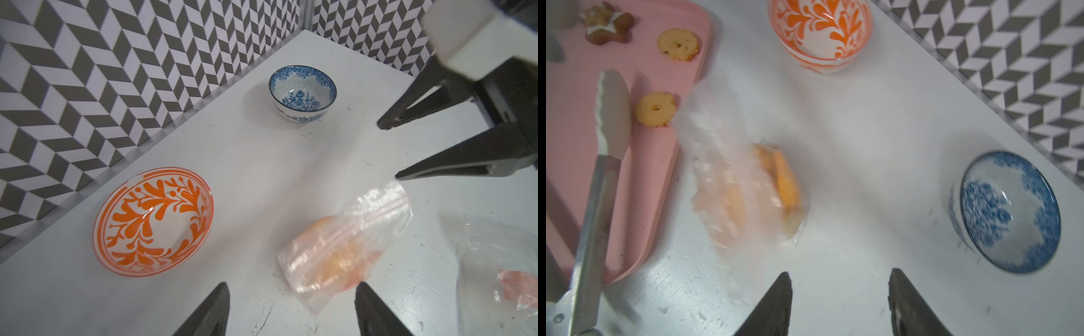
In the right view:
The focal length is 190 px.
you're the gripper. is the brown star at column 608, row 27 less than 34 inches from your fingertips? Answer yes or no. yes
